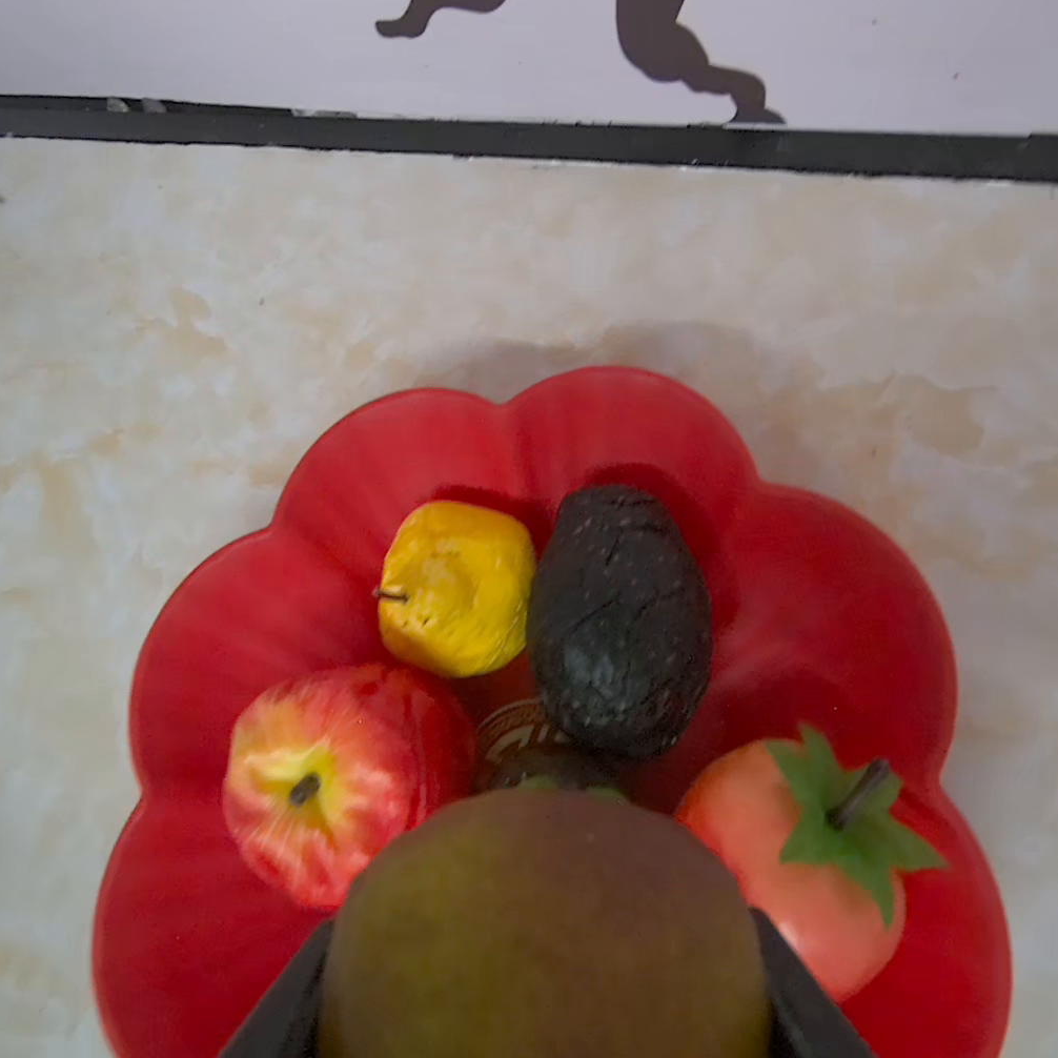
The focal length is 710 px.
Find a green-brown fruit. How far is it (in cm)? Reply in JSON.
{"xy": [544, 1028], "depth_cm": 6.3}
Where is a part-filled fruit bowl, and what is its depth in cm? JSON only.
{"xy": [285, 633], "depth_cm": 25.0}
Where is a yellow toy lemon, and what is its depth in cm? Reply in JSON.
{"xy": [460, 558], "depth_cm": 22.1}
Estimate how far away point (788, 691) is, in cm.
22.4
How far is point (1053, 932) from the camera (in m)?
0.208
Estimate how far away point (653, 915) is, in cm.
7.1
